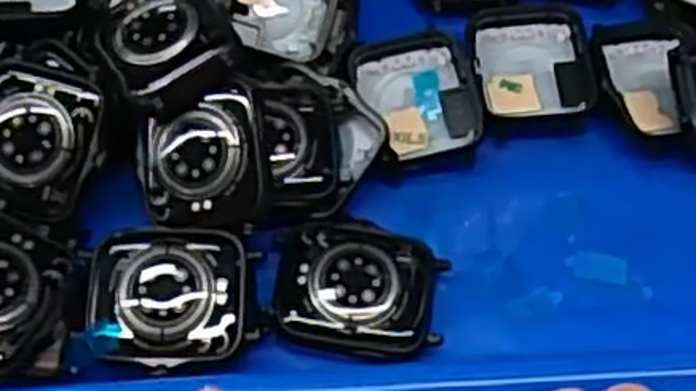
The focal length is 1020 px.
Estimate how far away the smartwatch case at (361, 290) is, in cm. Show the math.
Opposite edges: (278, 264), (450, 264)
Real size ≈ 4.7 cm
Size in pixels = 450 − 278 = 172 px
Distance = focal length × real size / size in pixels = 1020 × 4.7 / 172 = 27.9 cm
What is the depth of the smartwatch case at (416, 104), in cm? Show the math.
Opposite edges: (402, 37), (432, 157)
Real size ≈ 3.8 cm
Size in pixels = √((432 − 402)² + (157 − 37)²) = 124 px
Distance = focal length × real size / size in pixels = 1020 × 3.8 / 124 = 31.3 cm
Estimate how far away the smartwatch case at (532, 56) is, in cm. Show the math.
Opposite edges: (471, 61), (590, 61)
Real size ≈ 3.8 cm
Size in pixels = 590 − 471 = 119 px
Distance = focal length × real size / size in pixels = 1020 × 3.8 / 119 = 32.6 cm
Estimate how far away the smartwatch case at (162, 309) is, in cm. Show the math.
Opposite edges: (87, 310), (255, 310)
Real size ≈ 4.3 cm
Size in pixels = 255 − 87 = 168 px
Distance = focal length × real size / size in pixels = 1020 × 4.3 / 168 = 26.1 cm
